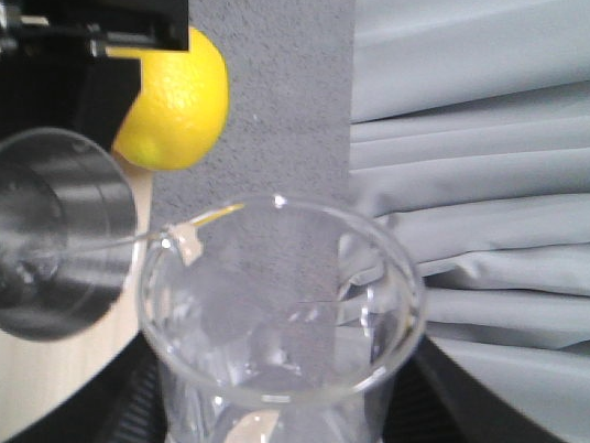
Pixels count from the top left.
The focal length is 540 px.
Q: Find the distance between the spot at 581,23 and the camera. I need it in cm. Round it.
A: approx. 52 cm
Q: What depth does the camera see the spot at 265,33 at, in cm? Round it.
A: approx. 47 cm
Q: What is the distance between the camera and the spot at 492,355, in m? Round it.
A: approx. 0.51 m
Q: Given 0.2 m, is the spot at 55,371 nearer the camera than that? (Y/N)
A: N
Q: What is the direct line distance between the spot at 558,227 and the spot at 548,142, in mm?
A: approx. 82 mm
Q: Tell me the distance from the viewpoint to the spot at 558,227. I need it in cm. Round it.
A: approx. 49 cm
